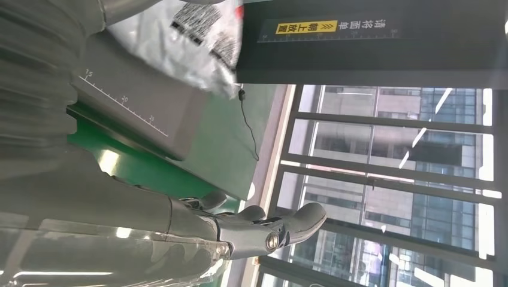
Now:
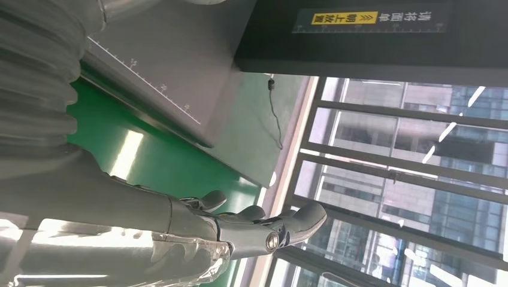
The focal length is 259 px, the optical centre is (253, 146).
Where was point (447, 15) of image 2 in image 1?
[401, 22]
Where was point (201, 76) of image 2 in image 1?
[167, 88]
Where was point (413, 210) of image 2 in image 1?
[394, 215]
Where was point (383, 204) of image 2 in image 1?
[365, 211]
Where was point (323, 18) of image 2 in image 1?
[287, 28]
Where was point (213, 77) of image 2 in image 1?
[180, 88]
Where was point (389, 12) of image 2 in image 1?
[348, 21]
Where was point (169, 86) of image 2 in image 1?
[131, 98]
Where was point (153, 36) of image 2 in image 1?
[111, 46]
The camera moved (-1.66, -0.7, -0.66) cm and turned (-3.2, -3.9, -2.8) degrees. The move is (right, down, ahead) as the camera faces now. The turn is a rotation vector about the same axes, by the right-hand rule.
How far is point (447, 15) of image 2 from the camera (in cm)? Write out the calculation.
In image 1: (401, 22)
Lens distortion: small
Without the rotation = (401, 22) rotated by (3.2, 3.9, 2.8) degrees = (437, 6)
Shift in x = 437 - 447 = -10 px
Pixels from centre = 437 - 253 = 184 px
Depth = (focal length * move right - pixels from centre * move ahead) / shift = (259 * (-1.66) - 184 * (-0.66)) / (-10) = (-429.94 - (-121.44)) / (-10) = -308.5 / (-10) = 30.9 cm
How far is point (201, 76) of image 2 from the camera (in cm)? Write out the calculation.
In image 1: (167, 88)
Lens distortion: small
Without the rotation = (167, 88) rotated by (3.2, 3.9, 2.8) degrees = (188, 70)
Shift in x = 188 - 201 = -13 px
Pixels from centre = 188 - 253 = -65 px
Depth = (focal length * move right - pixels from centre * move ahead) / shift = (259 * (-1.66) - (-65) * (-0.66)) / (-13) = (-429.94 - 42.9) / (-13) = -472.84 / (-13) = 36.4 cm
